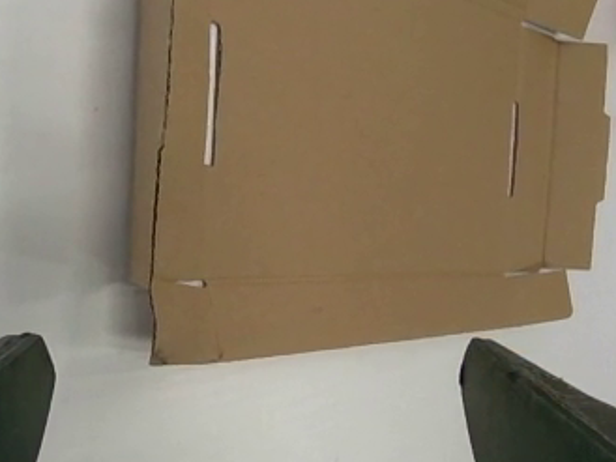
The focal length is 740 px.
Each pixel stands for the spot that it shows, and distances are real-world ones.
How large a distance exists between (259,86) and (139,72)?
50 mm

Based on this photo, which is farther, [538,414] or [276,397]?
[276,397]

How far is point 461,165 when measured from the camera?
359 mm

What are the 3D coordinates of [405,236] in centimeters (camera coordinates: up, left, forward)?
(-0.3, -4.3, 33.3)

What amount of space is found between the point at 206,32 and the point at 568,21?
0.236m

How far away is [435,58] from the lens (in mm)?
341

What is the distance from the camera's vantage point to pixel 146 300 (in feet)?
0.799

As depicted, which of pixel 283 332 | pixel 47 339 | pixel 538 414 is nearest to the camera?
pixel 538 414

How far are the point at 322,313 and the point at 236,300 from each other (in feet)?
0.147

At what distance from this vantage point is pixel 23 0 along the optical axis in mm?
210

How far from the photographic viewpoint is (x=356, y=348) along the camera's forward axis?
0.317 meters

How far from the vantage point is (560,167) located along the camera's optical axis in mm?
419

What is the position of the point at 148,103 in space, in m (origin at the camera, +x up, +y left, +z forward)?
(0.041, 0.052, 0.240)

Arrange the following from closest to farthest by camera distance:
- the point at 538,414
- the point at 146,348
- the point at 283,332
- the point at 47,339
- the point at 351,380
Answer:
the point at 538,414 < the point at 47,339 < the point at 146,348 < the point at 283,332 < the point at 351,380

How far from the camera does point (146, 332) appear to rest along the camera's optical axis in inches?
9.60

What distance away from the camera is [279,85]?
0.912 feet

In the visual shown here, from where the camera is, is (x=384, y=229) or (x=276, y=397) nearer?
(x=276, y=397)

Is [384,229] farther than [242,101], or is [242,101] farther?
[384,229]

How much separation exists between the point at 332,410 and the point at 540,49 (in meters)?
0.229

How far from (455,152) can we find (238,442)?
17.3 centimetres

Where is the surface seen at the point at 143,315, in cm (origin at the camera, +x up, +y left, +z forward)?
(-2.8, 5.5, 24.2)

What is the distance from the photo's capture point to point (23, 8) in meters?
0.210

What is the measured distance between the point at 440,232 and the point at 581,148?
0.125 meters
